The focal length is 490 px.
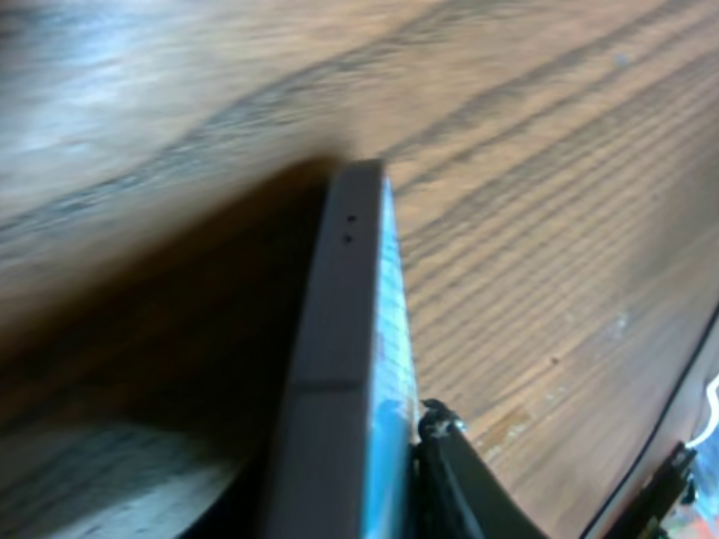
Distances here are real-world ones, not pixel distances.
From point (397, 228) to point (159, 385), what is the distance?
0.052 m

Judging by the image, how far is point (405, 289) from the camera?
0.108 m

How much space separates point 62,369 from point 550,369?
17.0cm

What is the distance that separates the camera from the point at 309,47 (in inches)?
2.78

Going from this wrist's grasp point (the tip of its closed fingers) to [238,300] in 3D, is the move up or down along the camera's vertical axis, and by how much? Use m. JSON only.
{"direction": "up", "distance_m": 0.029}

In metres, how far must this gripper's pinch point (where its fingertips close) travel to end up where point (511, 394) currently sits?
0.097

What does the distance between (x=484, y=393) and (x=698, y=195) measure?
15.3cm

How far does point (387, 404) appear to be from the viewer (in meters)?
0.061

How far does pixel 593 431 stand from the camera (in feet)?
0.911

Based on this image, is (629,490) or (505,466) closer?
(505,466)

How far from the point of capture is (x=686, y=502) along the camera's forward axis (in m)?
0.576

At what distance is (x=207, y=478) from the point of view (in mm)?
91

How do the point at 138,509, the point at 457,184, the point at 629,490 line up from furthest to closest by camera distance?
the point at 629,490, the point at 457,184, the point at 138,509

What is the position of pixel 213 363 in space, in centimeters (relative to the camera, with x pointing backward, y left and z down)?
(-8.1, 2.5, 1.6)

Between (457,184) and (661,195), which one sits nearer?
(457,184)

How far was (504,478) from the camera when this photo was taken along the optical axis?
8.10 inches

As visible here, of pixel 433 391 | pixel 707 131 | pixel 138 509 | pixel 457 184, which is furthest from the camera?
pixel 707 131

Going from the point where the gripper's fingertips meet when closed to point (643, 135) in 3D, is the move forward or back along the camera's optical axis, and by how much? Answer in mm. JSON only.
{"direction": "forward", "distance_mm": 63}

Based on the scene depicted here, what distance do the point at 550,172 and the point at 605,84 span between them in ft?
0.093

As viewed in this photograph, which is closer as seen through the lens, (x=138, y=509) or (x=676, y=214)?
(x=138, y=509)

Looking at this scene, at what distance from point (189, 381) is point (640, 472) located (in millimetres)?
519

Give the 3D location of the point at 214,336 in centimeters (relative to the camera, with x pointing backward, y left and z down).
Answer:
(-7.9, 2.4, 1.1)

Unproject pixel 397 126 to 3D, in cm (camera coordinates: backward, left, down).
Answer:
(-8.8, -0.7, -2.6)

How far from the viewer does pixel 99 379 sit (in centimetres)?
6.9

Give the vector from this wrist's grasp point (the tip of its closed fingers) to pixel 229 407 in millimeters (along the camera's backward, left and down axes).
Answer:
(7, 20, -9)

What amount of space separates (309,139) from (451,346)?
76mm

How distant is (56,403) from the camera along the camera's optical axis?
0.218ft
